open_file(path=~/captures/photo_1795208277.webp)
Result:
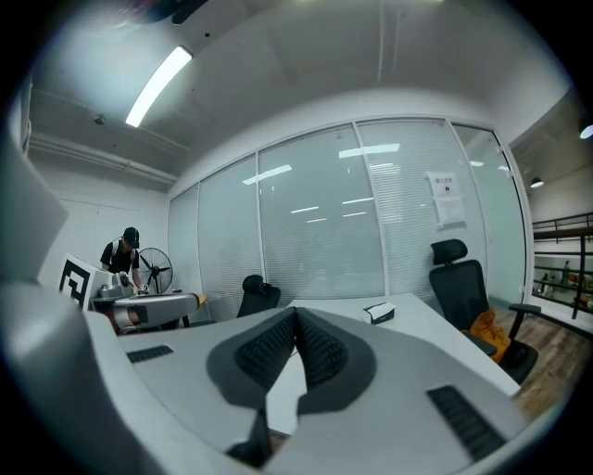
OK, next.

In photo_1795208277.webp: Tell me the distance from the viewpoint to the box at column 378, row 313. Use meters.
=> 0.62
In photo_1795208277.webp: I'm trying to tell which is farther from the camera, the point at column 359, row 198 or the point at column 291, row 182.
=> point at column 291, row 182
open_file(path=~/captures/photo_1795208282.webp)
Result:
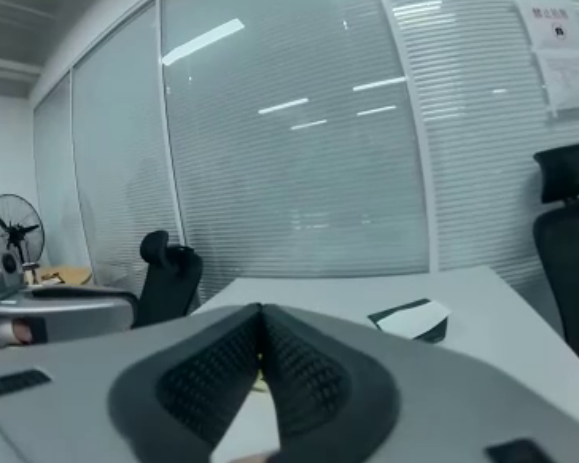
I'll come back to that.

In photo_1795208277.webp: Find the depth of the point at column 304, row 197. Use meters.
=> 1.25
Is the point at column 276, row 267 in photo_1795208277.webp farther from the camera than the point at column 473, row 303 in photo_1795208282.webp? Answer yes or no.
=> Yes
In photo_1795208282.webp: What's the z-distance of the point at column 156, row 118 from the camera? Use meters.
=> 1.03
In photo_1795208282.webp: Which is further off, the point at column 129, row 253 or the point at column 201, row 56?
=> point at column 129, row 253
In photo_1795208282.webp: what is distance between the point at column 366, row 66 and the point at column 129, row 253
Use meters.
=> 1.59
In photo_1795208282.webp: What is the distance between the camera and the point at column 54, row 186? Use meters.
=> 1.56
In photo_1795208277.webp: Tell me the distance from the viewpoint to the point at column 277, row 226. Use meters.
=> 1.32
